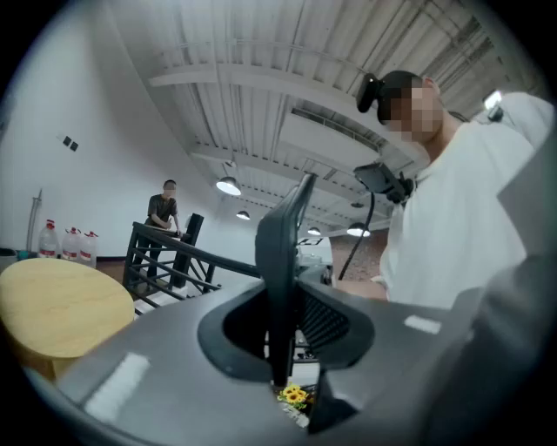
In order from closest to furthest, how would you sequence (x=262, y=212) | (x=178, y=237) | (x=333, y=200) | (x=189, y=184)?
(x=178, y=237), (x=189, y=184), (x=333, y=200), (x=262, y=212)

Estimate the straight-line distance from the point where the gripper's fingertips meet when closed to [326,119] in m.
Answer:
1.80

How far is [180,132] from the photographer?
6.186 feet

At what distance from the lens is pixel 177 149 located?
6.630ft

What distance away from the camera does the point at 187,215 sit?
3.17 m

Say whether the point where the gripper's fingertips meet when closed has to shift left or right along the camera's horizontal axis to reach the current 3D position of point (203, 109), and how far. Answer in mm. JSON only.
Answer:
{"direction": "left", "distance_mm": 1200}

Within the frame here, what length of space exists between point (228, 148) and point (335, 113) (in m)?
2.12

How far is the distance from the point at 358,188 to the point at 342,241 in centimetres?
245.5

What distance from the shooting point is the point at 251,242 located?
16.719ft

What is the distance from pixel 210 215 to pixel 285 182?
3142mm

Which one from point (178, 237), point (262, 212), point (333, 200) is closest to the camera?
point (178, 237)

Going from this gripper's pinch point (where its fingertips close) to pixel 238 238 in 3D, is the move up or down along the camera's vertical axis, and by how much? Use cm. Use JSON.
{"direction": "down", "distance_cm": 72.0}

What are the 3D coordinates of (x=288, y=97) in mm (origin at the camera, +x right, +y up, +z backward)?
(125, 1443, -1237)

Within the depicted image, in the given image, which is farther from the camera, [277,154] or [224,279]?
[224,279]

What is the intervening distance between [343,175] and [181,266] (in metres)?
3.11

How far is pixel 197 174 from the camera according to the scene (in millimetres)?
3010

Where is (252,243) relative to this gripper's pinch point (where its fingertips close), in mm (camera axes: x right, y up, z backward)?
(-1005, -924, -4969)

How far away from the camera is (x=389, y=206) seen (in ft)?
9.20

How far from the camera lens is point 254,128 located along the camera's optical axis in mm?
1837

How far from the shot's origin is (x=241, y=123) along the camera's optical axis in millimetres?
1777

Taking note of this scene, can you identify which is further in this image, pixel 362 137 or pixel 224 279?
pixel 224 279

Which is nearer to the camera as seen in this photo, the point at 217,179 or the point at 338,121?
the point at 338,121

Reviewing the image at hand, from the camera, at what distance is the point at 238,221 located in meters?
5.17

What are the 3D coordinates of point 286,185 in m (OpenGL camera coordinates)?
(0.235, 0.889, -3.479)

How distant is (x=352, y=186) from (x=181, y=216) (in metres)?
4.14

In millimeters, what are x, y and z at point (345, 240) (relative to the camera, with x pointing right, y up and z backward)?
(2405, -784, -4315)

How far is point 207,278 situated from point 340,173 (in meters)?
3.73
